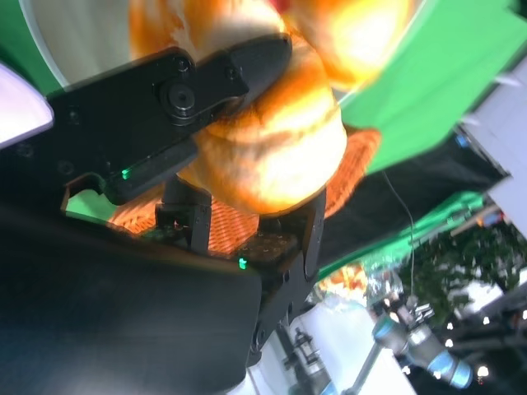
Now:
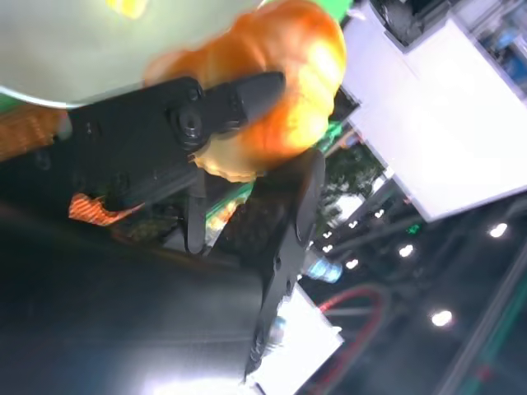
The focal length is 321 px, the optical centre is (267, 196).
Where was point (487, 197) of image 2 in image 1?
out of view
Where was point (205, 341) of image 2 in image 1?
on the gripper
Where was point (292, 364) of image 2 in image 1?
out of view
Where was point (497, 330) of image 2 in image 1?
out of view
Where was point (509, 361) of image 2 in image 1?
out of view
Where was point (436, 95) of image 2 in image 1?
out of view
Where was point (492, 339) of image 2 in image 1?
out of view
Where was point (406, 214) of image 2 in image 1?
out of view
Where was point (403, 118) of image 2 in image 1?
out of view
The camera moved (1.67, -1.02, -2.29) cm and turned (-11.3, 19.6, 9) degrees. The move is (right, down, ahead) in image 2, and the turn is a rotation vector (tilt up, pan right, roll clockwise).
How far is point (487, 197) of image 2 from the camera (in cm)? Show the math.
In image 1: out of view, so can't triangulate
Estimated depth ~ 218.4 cm
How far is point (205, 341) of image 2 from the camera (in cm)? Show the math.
In image 1: it moves with the camera, so can't triangulate
Estimated depth ~ 6.4 cm
